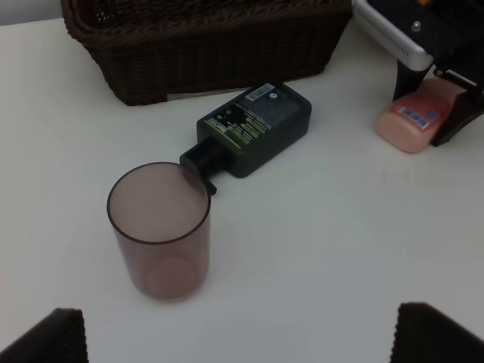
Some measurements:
[request] Sideways distance, fingertips to the mauve cup? Measure in cm. Say it as you would aloud.
[reply] Left by five centimetres.
[request] Work out where to send the fingers, relative to themselves, to reach the dark basket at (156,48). Measure in cm. Say it as you would aloud.
[reply] Left by seven centimetres, then up by two centimetres, then forward by thirty-eight centimetres.
[request] The pink bottle is on the left or the right of the end effector?
[reply] Right.
[request] Along the gripper's pointing direction, how far is the fingertip plane from the mauve cup? Measure in cm. Say it as you would aloud.
[reply] Twenty-four centimetres.
[request] What forward distance along the approach axis separates the fingertips from the pink bottle? Measure in cm. Say it as you would aloud.
[reply] Thirty-six centimetres.
